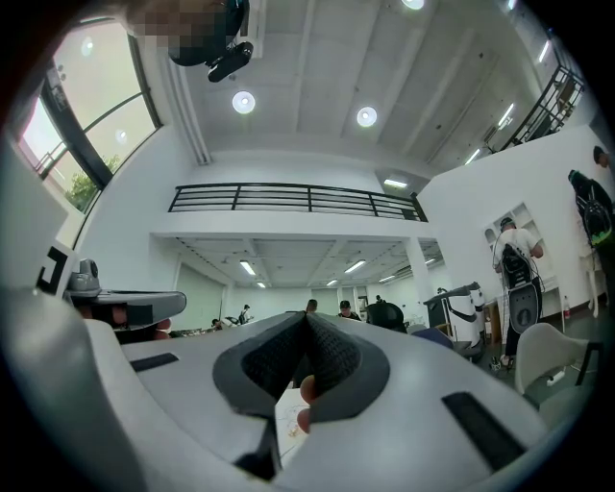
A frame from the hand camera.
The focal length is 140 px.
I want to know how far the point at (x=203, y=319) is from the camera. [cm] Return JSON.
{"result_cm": 360.3}
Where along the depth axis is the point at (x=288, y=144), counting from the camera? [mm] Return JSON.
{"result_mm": 3379}
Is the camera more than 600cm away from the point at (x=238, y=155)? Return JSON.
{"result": false}
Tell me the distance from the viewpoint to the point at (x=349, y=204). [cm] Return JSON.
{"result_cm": 298.5}
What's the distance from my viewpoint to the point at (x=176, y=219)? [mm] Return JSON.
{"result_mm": 2001}
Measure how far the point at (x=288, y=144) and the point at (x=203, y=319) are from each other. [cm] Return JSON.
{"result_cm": 567.3}
